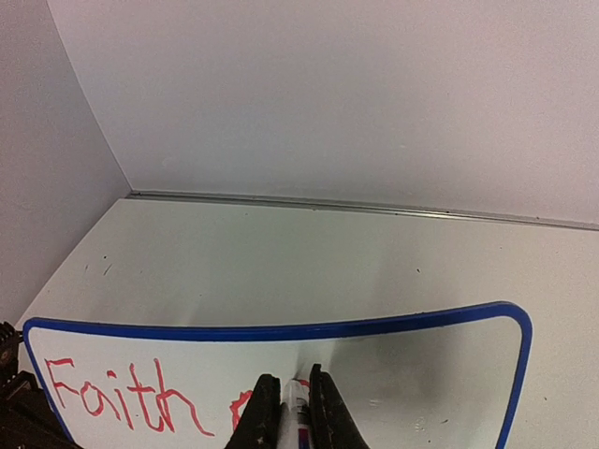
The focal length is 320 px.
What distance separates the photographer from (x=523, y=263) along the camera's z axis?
341 mm

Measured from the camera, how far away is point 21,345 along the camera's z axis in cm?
39.5

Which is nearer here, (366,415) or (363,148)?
(366,415)

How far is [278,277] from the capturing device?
0.420m

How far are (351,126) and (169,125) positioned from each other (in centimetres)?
33.4

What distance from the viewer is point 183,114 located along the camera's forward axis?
522 mm

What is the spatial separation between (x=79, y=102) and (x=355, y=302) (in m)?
0.674

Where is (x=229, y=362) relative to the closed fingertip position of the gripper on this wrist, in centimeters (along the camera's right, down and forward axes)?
(-3.0, 1.0, 4.0)

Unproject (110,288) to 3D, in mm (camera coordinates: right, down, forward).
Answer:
(-298, 103, 467)

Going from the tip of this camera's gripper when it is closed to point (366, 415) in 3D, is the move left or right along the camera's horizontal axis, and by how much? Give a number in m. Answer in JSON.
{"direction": "right", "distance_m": 0.033}

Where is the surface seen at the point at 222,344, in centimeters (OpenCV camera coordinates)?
(-3.1, 5.2, 13.3)

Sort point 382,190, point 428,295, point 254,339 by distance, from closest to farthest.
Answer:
point 254,339, point 428,295, point 382,190

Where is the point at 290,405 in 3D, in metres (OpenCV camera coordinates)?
(0.000, 0.050, 0.081)

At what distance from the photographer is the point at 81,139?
1.919ft

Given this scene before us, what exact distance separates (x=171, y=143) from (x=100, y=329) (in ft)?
1.659

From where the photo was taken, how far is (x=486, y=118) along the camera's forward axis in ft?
1.133

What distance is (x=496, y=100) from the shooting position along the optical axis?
1.064 feet

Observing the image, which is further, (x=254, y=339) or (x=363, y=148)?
(x=363, y=148)

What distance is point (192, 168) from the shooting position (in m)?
0.608

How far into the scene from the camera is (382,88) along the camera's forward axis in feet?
1.237

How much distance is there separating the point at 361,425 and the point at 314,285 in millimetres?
264

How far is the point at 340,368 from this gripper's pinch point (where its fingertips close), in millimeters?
40

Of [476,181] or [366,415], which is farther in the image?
[476,181]

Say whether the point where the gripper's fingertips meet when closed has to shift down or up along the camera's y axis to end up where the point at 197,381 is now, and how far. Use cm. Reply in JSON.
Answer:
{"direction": "down", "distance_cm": 2.4}

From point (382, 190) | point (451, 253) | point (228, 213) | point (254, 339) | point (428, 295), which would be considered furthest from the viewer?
point (228, 213)

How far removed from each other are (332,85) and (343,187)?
17.0 cm

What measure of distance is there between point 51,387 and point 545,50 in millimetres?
566
